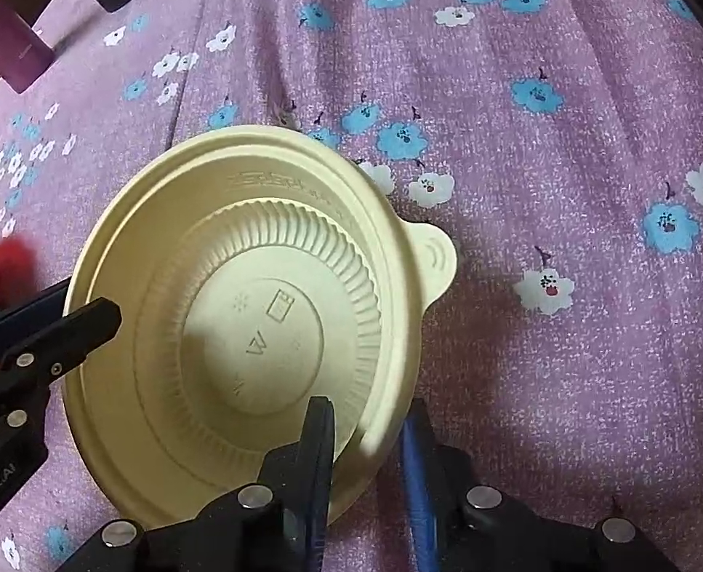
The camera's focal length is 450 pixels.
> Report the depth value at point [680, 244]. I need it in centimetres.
13.3 cm.
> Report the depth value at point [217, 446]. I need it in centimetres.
16.6 cm.
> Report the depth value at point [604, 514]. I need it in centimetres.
11.9 cm.
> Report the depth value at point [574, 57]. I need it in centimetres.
17.4 cm.
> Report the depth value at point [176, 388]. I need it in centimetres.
17.8 cm.
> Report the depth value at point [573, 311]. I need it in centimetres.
14.6 cm.
